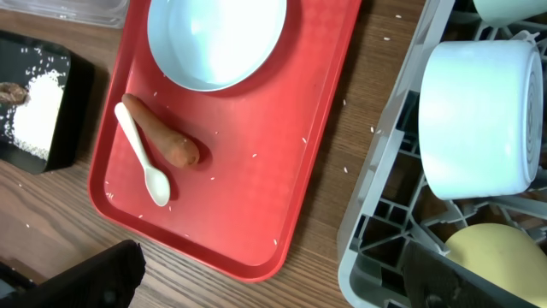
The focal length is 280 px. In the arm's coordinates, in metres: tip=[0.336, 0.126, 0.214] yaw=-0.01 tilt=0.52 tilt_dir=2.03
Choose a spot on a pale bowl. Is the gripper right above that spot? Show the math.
Pale bowl: at (474, 120)
Where the gripper would land: (322, 191)
Gap right in the image ~ 0.097 m
Gap up in the image ~ 0.057 m
Image right, in the arm's axes = (cos(yaw), sin(yaw)) = (cos(-0.01), sin(-0.01)) = (1.000, -0.010)
Image up, in the arm's axes = (-sin(yaw), cos(yaw)) = (0.010, 1.000)
Move = gap right * image right + gap up * image up = 0.097 * (1.000, -0.010) + 0.057 * (0.010, 1.000) = (0.098, 0.056) m
Target = tip + move = (0.336, 0.126) + (0.098, 0.056) = (0.434, 0.182) m
Length of the move = sqrt(0.098**2 + 0.056**2) = 0.113 m
Lined up (within 0.02 m)? 0.113 >= 0.02, so no
